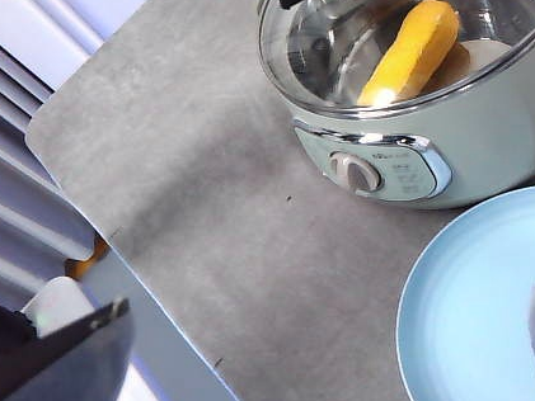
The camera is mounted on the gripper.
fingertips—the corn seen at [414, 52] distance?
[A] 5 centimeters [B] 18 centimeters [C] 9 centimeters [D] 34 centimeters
D
